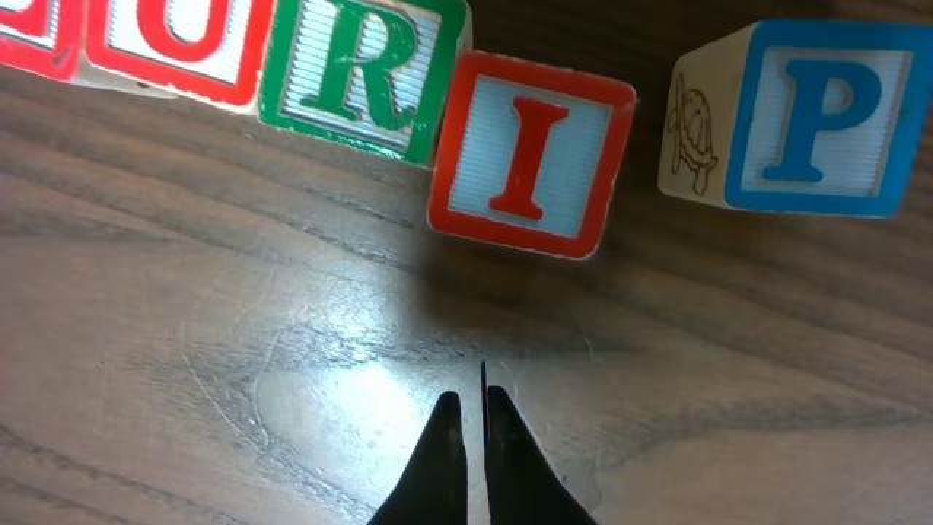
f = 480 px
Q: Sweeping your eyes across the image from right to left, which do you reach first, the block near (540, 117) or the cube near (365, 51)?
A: The block.
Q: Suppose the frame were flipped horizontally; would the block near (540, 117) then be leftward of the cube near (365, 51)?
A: Yes.
